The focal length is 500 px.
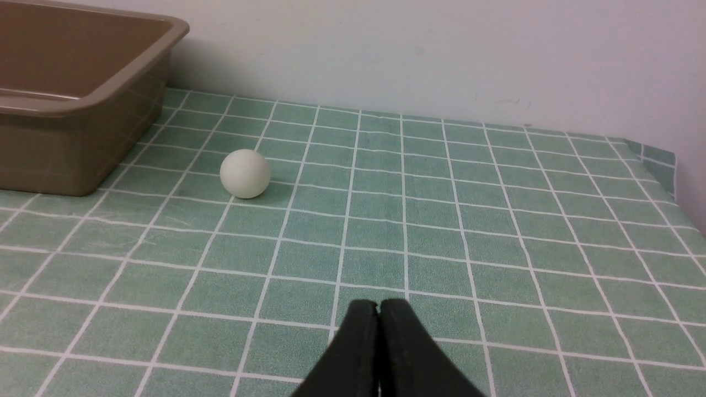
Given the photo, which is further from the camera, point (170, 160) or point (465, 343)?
point (170, 160)

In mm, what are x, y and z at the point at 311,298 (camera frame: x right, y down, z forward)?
(-35, 61, 335)

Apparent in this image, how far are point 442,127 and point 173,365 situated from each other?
400 mm

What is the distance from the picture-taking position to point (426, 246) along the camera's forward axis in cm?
39.3

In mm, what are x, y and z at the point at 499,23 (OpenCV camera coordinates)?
(144, -195, 532)

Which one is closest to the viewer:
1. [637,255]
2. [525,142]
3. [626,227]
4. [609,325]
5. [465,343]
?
[465,343]

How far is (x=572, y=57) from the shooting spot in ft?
1.804

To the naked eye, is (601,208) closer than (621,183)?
Yes

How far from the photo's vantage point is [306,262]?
1.191 feet

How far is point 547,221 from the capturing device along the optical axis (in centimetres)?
43.9

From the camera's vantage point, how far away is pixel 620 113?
0.584 m

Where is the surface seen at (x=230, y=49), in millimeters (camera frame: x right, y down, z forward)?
(-150, -178, 563)

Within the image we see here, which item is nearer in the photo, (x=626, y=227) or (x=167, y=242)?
(x=167, y=242)

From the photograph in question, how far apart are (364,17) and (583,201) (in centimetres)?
29.2

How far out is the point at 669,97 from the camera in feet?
1.870

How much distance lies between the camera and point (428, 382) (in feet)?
0.261

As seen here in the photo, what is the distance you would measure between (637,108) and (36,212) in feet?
1.993

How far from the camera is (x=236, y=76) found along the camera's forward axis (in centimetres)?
58.1

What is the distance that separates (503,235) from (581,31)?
26.6 centimetres

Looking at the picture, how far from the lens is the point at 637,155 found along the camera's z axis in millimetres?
581

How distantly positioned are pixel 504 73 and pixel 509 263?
0.873ft

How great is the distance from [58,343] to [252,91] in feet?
1.232

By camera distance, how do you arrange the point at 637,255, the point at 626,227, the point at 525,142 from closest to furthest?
the point at 637,255 → the point at 626,227 → the point at 525,142
